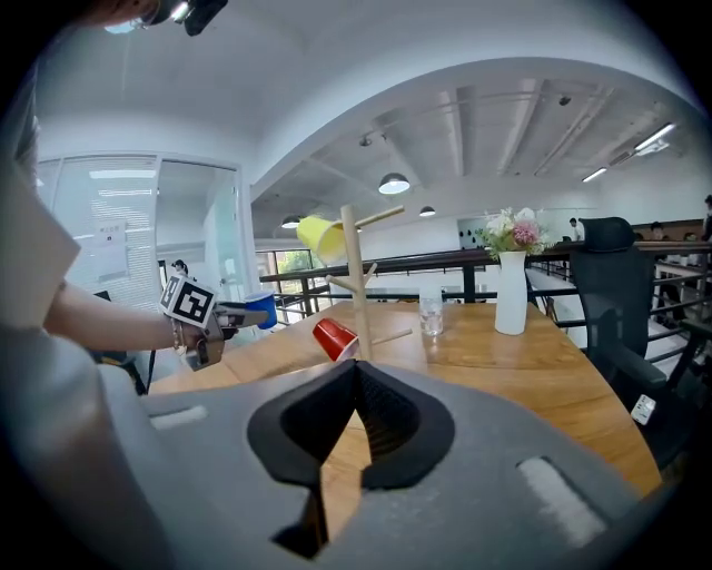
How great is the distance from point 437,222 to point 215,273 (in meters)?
6.671

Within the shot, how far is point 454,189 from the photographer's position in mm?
5049

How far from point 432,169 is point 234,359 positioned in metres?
5.988

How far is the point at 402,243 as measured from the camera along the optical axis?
6645 millimetres

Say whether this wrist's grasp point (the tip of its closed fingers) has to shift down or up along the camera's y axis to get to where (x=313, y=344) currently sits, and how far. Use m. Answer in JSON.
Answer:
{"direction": "down", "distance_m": 0.166}

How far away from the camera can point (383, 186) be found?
8.083ft

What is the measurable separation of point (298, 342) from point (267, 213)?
480.5 cm

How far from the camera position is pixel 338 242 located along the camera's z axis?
267mm

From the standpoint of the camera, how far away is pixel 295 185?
159.64 inches

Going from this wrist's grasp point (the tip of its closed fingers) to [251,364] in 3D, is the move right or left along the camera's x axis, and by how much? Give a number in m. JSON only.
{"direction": "left", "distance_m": 0.301}

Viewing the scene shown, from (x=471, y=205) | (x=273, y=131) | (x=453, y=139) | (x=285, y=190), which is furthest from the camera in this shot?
(x=471, y=205)

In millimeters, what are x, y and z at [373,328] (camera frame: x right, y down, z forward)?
(56, 184, 585)

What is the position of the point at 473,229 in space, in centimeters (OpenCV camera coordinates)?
(469.8, -195.2, 586.0)

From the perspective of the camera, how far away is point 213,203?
1.528m

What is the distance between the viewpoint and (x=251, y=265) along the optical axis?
1.722m

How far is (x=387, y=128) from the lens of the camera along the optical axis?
8.616 ft

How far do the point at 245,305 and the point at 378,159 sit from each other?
445.7 centimetres

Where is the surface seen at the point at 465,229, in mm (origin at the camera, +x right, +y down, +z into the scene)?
(4390, -1956, 5976)

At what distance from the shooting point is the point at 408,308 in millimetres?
742

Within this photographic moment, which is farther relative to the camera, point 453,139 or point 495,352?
point 453,139

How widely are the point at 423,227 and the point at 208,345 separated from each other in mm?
6883

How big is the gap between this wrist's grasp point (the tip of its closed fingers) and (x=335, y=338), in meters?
0.166

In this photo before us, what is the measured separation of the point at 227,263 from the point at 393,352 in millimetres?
2275

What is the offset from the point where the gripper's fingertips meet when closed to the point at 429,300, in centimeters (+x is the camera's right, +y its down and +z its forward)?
(21.4, 1.0, 34.7)

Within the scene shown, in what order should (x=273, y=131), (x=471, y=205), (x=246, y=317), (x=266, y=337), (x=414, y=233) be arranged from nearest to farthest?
(x=246, y=317), (x=266, y=337), (x=273, y=131), (x=471, y=205), (x=414, y=233)

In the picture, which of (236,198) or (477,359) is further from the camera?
(236,198)

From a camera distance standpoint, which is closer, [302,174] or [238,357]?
[238,357]
